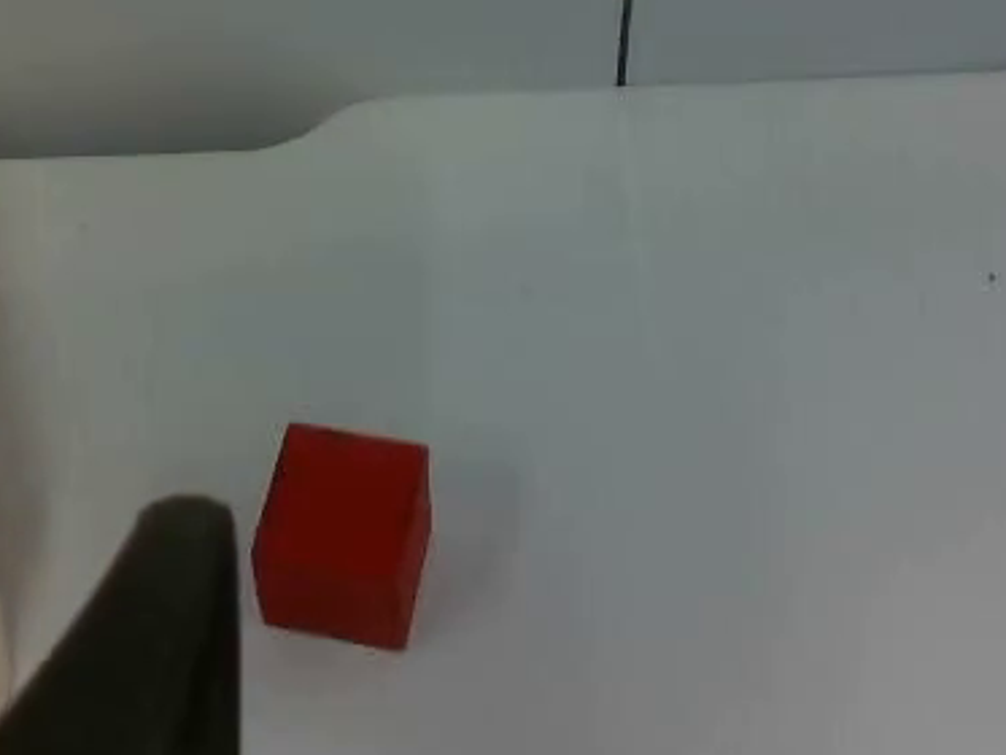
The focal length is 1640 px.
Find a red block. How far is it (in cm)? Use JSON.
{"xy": [343, 532], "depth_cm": 52.5}
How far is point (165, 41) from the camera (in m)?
0.713
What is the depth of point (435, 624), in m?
0.554
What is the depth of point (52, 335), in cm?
65.5
